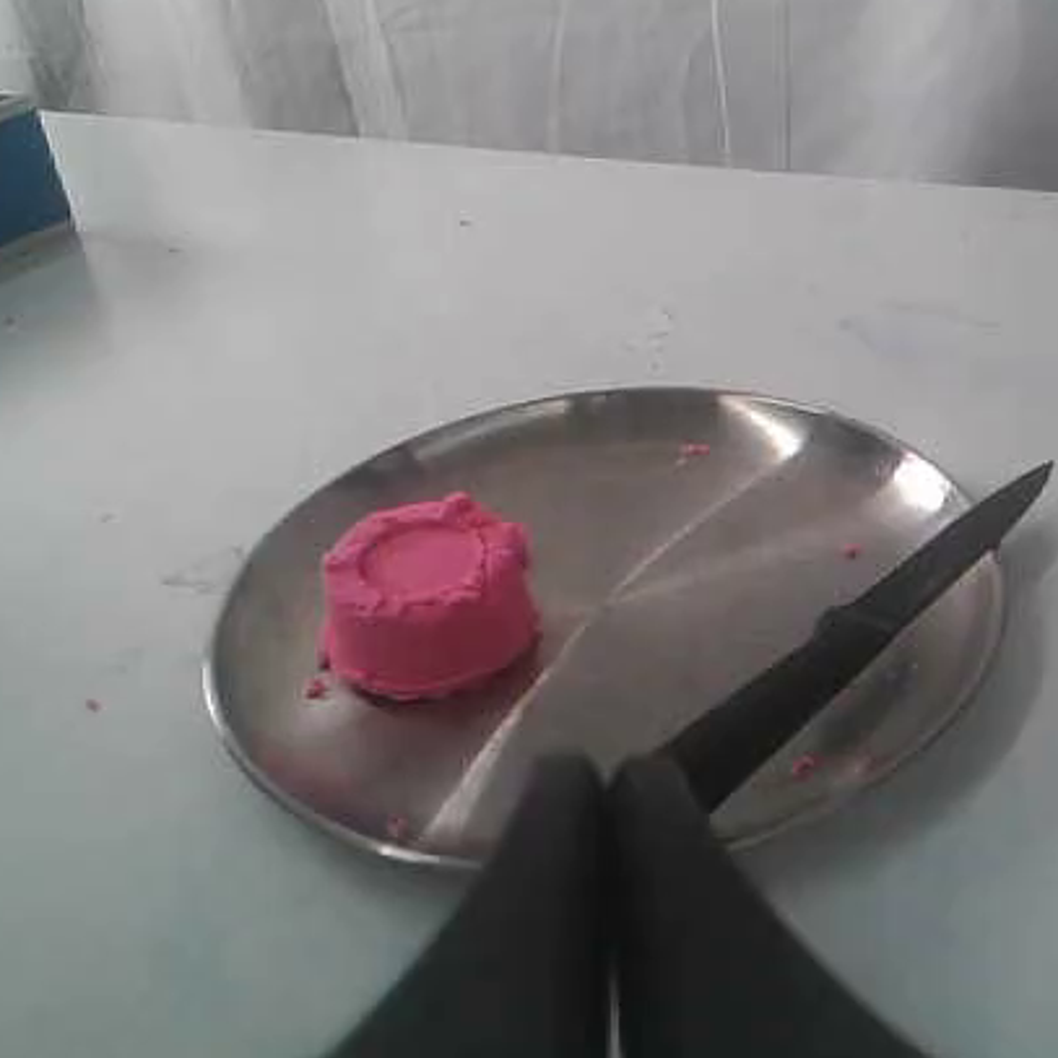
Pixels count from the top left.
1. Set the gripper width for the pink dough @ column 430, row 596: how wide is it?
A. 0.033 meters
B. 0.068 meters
B.
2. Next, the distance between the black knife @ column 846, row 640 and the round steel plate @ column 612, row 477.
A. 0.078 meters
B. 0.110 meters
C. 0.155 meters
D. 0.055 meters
C.
